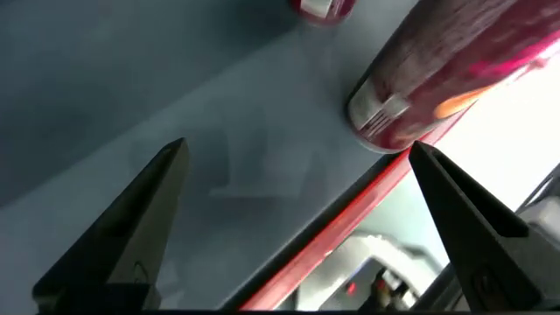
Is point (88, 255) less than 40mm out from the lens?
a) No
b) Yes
a) No

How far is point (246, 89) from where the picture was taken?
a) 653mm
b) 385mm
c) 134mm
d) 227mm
d) 227mm

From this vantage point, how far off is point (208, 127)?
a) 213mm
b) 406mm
a) 213mm

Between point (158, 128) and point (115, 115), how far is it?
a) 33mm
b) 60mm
a) 33mm

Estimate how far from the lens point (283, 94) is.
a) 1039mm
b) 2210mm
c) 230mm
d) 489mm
c) 230mm

